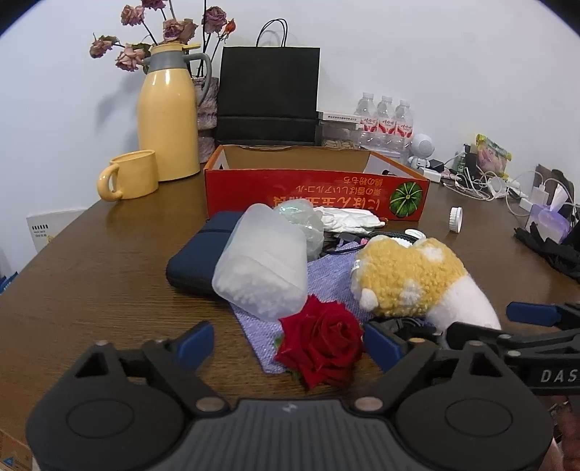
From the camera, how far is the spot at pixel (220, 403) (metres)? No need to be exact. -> 0.06 m
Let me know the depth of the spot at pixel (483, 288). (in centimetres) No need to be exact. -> 25 cm
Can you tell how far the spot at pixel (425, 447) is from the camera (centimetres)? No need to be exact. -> 4 cm
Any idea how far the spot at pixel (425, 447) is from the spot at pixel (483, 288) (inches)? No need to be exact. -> 11 in
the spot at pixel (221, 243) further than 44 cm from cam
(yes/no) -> no
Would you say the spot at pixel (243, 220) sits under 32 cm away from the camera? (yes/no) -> yes
